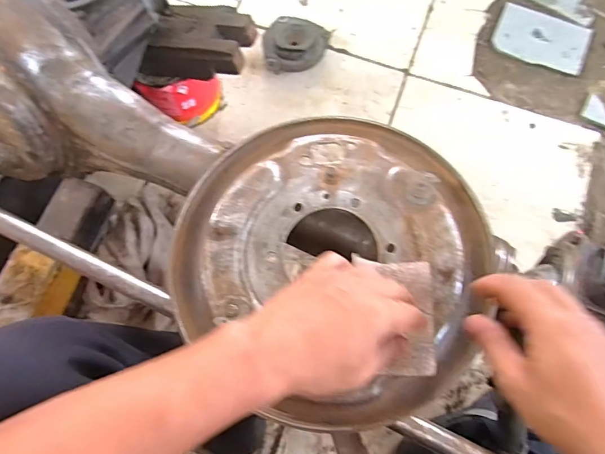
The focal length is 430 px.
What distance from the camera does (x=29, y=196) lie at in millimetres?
657

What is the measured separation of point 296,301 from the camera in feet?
0.946

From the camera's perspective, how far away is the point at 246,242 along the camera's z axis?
1.381 ft

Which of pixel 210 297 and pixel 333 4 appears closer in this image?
pixel 210 297

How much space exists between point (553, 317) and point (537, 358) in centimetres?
2.9

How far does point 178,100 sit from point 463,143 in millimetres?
554

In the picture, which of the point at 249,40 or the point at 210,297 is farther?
the point at 249,40

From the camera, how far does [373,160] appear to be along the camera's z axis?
44.9 cm

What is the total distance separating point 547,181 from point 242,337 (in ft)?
2.521

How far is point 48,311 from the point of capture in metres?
0.609

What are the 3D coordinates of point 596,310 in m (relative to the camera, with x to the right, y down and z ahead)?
(0.249, 0.070, 0.367)

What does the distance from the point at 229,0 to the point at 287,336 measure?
0.920 meters

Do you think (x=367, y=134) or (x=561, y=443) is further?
(x=367, y=134)

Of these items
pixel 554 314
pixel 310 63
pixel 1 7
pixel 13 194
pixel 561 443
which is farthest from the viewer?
pixel 310 63

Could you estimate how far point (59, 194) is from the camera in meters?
0.659

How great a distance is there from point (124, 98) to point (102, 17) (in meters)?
0.158

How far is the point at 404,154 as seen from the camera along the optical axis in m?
0.454

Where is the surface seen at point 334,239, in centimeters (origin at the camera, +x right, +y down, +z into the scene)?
(3.3, 1.3, 45.4)

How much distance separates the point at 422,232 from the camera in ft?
1.366

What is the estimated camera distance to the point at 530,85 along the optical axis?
2.916 feet

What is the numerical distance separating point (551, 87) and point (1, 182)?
1.020 m

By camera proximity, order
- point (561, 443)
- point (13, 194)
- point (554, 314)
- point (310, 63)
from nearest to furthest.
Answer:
point (561, 443), point (554, 314), point (13, 194), point (310, 63)

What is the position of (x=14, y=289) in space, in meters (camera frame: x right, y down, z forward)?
(-0.401, 0.087, 0.604)
